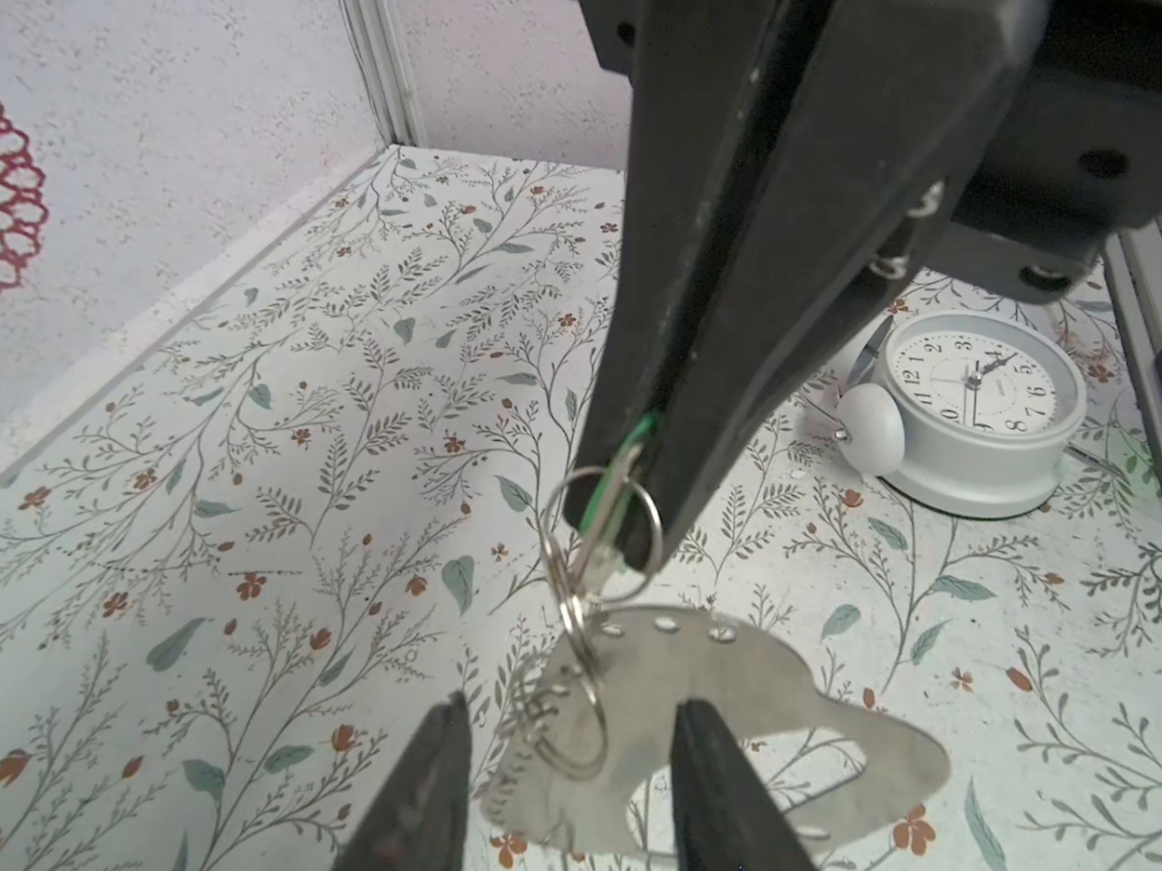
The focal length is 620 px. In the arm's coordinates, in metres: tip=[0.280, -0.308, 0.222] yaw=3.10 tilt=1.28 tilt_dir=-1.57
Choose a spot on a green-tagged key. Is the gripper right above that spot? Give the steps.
Green-tagged key: pixel (633, 449)
Going straight down, the gripper lands: below the image
Error right in the image ~ 0.014 m
Error up in the image ~ 0.024 m
Image right, in the arm's axes = (cos(yaw), sin(yaw)) = (cos(3.10), sin(3.10)) = (-0.999, 0.042)
Image up, in the arm's axes = (-sin(yaw), cos(yaw)) = (-0.042, -0.999)
Move = error right * image right + error up * image up = 0.014 * (-0.999, 0.042) + 0.024 * (-0.042, -0.999) = (-0.015, -0.023) m
Target = tip + move = (0.280, -0.308) + (-0.015, -0.023) = (0.265, -0.331) m
Distance to move = sqrt((-0.015)**2 + (-0.023)**2) = 0.027 m
Lined up (within 0.02 m)? 0.027 >= 0.02, so no
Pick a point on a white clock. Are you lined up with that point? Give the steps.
White clock: pixel (977, 395)
Going straight down, the gripper lands: below the image
Error right in the image ~ 0.215 m
Error up in the image ~ 0.213 m
Image right, in the arm's axes = (cos(yaw), sin(yaw)) = (cos(3.10), sin(3.10)) = (-0.999, 0.042)
Image up, in the arm's axes = (-sin(yaw), cos(yaw)) = (-0.042, -0.999)
Move = error right * image right + error up * image up = 0.215 * (-0.999, 0.042) + 0.213 * (-0.042, -0.999) = (-0.224, -0.204) m
Target = tip + move = (0.280, -0.308) + (-0.224, -0.204) = (0.056, -0.512) m
Distance to move = sqrt((-0.224)**2 + (-0.204)**2) = 0.303 m
Lined up (within 0.02 m)? 0.303 >= 0.02, so no
